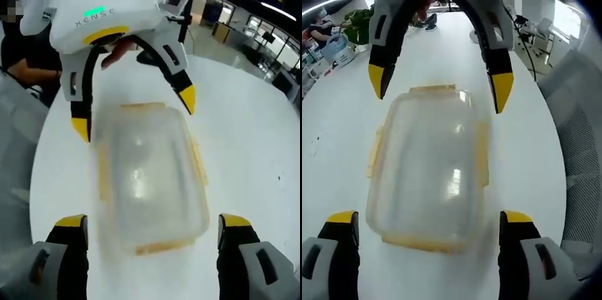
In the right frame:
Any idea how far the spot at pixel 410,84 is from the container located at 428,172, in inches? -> 8.3 inches
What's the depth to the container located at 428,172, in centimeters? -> 18.7 centimeters
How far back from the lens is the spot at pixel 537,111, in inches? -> 9.1 inches
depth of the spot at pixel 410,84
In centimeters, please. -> 27.1 centimeters
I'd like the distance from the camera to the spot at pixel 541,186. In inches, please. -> 6.8 inches
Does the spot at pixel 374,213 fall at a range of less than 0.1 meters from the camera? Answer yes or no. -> no
